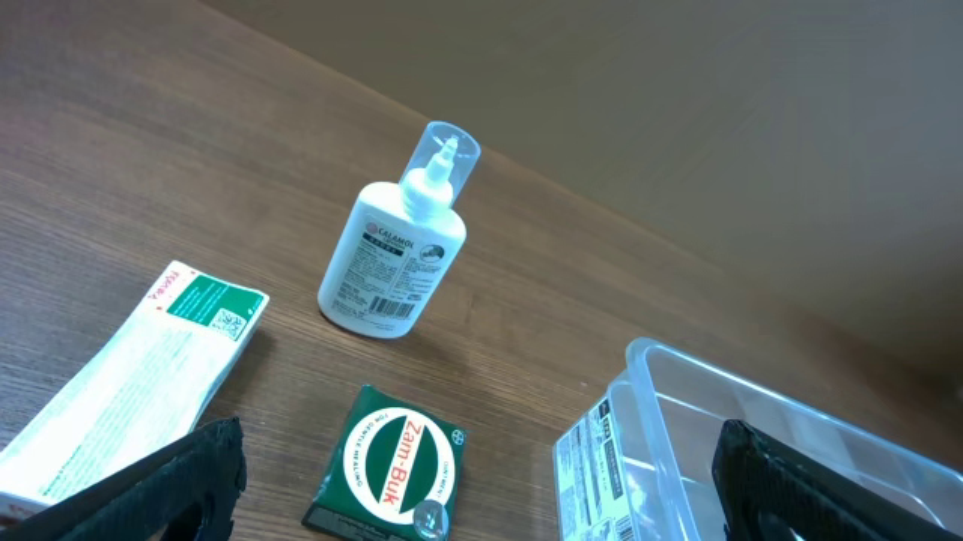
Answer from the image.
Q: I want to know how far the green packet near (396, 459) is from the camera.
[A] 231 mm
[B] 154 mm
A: A
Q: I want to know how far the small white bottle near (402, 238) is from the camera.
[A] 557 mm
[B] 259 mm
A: B
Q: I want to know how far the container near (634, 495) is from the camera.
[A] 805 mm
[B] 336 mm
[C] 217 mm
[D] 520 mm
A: C
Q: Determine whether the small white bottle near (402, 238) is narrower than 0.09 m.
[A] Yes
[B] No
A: A
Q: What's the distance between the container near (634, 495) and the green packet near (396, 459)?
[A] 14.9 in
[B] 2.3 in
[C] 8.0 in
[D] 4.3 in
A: D
